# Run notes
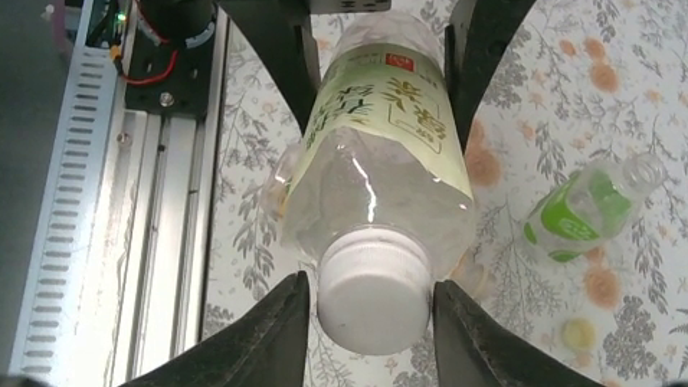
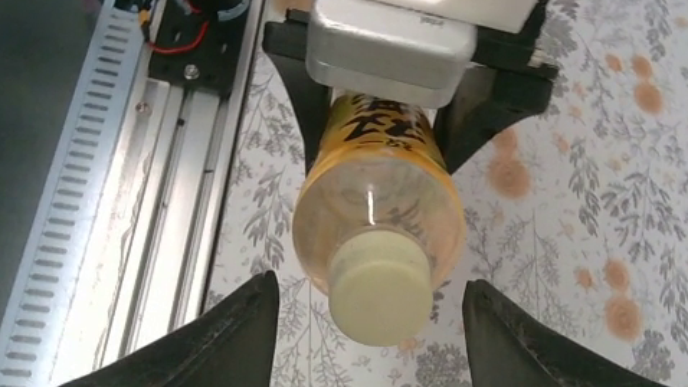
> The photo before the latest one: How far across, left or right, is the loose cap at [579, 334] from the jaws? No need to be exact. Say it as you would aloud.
right eight inches
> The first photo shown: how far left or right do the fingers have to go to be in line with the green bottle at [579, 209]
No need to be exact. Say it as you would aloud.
right seven inches
